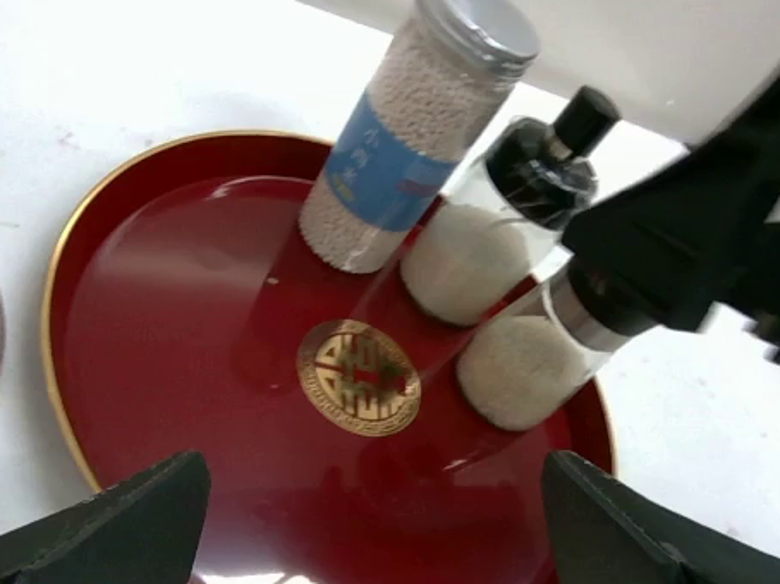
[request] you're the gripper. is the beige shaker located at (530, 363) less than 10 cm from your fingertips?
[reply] No.
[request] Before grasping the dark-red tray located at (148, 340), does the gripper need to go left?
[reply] Yes.
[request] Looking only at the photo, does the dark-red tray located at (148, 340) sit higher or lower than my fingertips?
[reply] Higher.
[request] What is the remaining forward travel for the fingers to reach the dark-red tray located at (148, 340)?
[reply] Approx. 12.5 cm.
